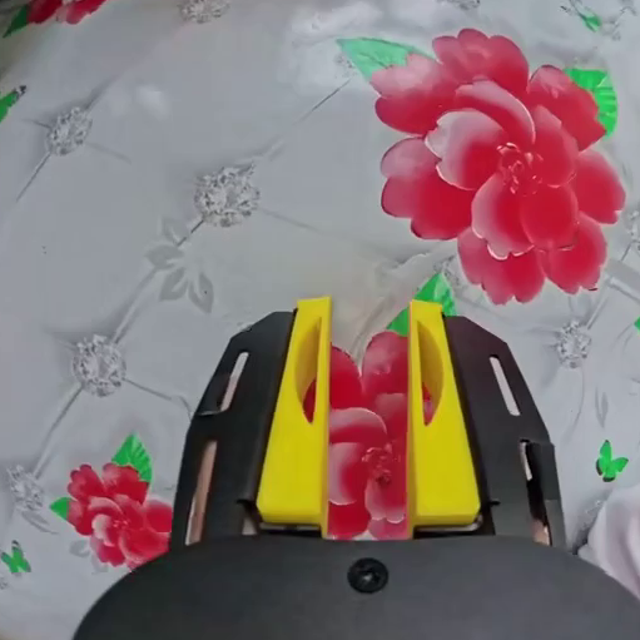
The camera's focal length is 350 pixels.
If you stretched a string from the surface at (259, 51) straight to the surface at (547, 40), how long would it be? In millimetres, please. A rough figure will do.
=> 286 millimetres
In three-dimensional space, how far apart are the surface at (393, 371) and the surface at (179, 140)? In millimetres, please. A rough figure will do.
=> 220 millimetres
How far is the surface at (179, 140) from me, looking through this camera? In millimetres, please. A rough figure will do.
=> 222 millimetres
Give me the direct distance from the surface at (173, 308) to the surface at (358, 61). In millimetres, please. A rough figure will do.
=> 227 millimetres
